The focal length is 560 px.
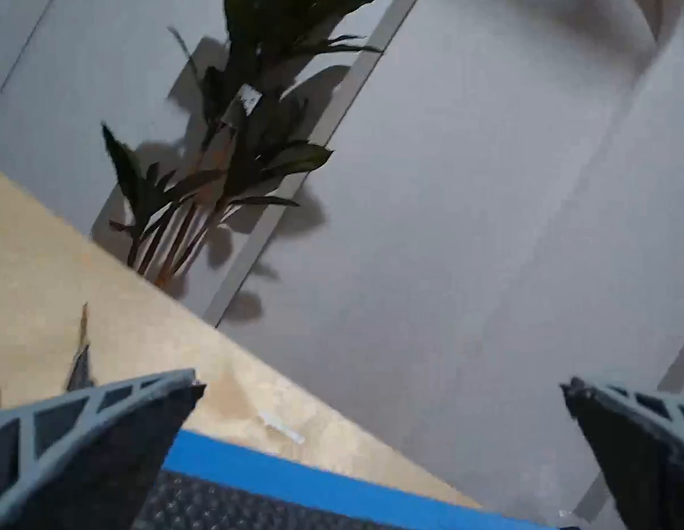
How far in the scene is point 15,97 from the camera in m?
2.170

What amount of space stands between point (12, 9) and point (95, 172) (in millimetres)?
716

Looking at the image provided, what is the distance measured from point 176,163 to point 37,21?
0.999 metres

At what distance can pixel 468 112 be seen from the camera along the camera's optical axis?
181.1 cm

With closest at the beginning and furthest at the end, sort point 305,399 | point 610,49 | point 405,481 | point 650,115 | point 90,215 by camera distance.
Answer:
point 405,481 → point 305,399 → point 650,115 → point 610,49 → point 90,215

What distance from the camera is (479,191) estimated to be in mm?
1815

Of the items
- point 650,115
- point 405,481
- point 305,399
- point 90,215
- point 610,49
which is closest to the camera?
point 405,481

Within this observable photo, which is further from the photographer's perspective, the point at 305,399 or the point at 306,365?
the point at 306,365

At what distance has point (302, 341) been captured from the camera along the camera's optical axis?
6.412 feet

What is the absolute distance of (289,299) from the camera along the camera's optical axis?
195.8 cm

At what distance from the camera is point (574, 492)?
5.251ft

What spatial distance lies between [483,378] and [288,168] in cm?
86.6

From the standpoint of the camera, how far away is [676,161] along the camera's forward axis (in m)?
1.509

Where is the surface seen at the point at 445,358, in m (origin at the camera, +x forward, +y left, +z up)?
(1.856, -0.342, -0.318)

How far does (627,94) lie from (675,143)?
28.9 cm

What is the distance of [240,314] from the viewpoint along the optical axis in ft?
6.550

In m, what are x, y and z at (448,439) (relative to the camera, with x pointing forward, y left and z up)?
(1.669, -0.315, -0.530)

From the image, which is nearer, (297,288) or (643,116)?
(643,116)

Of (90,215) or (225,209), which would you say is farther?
(90,215)

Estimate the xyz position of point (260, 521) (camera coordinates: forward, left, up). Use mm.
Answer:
(317, 47, -146)

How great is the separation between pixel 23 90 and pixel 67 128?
0.284 meters

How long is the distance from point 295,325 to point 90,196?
0.929 metres

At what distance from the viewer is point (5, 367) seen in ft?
1.199
